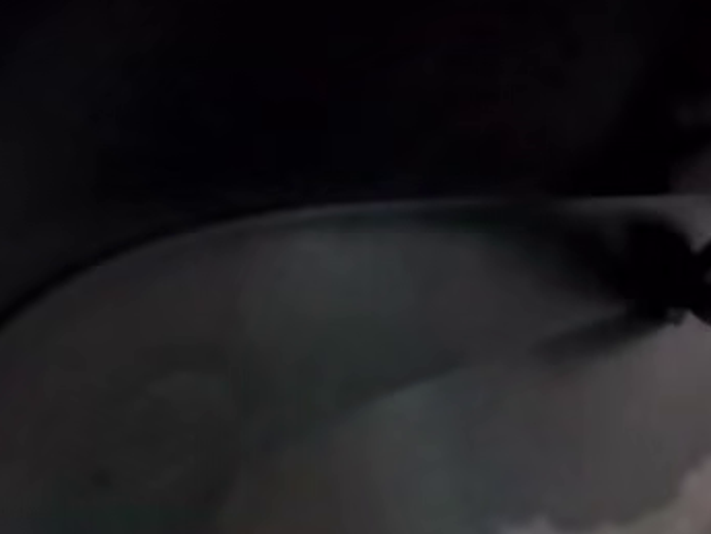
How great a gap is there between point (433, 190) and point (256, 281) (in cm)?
2.8

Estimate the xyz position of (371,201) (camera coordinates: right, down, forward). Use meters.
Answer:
(0.003, -0.009, 0.091)

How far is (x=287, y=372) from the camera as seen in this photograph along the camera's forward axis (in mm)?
88

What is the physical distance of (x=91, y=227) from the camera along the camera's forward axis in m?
0.08

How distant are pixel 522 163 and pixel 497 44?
18 mm

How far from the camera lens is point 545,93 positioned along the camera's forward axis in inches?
3.31

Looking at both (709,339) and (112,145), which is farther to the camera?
(709,339)

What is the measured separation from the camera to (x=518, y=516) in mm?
91

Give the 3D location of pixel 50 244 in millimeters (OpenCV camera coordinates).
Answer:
(-33, -2, 78)

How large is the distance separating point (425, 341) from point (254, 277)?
26 mm

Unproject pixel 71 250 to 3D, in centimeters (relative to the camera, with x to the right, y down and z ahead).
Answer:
(-3.1, -0.1, 8.0)

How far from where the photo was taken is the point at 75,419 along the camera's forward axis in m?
0.08

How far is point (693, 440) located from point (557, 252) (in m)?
0.05

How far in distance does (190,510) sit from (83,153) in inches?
1.69

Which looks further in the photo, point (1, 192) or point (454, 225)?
point (454, 225)

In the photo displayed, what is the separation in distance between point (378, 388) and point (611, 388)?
4.3 cm

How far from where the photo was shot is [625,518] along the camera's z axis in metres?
0.10

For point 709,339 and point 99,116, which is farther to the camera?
point 709,339

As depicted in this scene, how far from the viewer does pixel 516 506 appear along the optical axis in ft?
0.30

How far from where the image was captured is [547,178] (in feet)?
0.30

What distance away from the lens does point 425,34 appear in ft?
0.25
